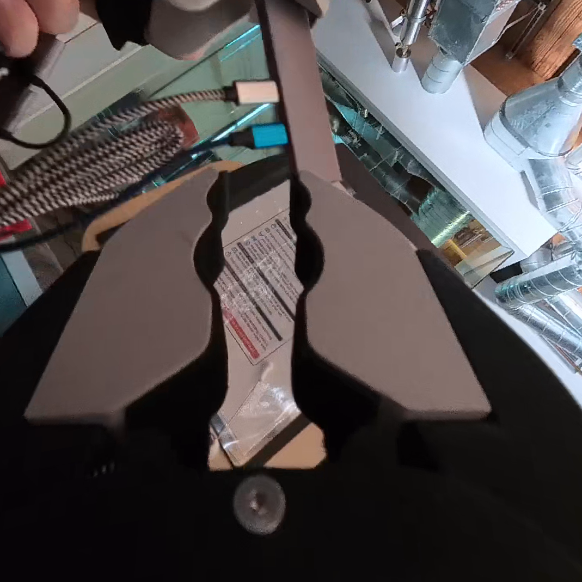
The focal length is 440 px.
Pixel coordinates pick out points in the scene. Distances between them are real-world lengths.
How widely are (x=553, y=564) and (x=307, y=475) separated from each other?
1.04 inches

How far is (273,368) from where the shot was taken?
474 millimetres

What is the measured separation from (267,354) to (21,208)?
365 mm

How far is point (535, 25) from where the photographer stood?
264.6 cm

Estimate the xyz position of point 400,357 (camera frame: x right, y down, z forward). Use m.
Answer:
(0.018, 0.010, 0.077)

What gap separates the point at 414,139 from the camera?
2898mm

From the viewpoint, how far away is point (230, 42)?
4150 mm

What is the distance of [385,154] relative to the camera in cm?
399.0

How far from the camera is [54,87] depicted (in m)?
2.873

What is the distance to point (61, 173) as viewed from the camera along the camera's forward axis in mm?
124

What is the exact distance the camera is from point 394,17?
307.6cm

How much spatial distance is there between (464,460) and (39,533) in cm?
5.2

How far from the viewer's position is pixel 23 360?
0.073 meters

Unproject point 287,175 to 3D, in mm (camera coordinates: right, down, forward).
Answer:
(-5, -154, 556)

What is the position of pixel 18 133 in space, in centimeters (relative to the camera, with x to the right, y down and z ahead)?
(-209.7, -119.9, 307.2)
